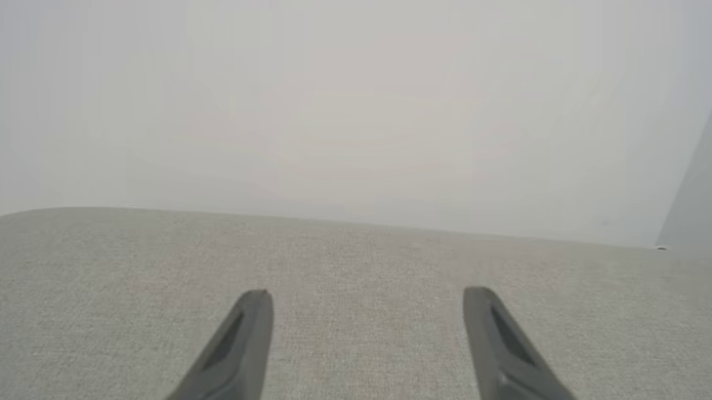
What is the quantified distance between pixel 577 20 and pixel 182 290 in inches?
23.37

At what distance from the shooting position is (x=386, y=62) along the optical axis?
65.4 cm

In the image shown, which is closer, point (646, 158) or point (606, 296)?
point (606, 296)

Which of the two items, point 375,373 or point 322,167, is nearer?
point 375,373

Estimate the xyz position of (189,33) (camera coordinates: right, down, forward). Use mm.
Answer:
(-213, -215, 635)

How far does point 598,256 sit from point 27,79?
742 millimetres

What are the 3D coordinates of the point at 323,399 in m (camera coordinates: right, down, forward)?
(-0.018, 0.115, 0.271)

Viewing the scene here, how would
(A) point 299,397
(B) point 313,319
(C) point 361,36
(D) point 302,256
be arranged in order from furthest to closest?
(C) point 361,36
(D) point 302,256
(B) point 313,319
(A) point 299,397

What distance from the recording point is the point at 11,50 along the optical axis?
0.643m

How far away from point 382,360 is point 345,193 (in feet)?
1.449

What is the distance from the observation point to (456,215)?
74.6 cm

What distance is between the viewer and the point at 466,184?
72.7cm

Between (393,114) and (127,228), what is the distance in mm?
377

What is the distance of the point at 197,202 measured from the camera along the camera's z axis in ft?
2.391

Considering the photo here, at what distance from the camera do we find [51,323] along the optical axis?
330 mm

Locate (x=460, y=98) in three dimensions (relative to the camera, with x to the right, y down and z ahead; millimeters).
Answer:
(148, -143, 676)

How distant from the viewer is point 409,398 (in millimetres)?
274

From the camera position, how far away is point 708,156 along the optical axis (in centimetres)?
72.7

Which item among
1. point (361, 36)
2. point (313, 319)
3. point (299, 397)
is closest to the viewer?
point (299, 397)

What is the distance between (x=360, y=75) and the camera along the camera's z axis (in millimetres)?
661

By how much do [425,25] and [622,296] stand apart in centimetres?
41.6

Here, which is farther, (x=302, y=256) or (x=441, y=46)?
(x=441, y=46)

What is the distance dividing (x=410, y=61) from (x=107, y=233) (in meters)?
0.426
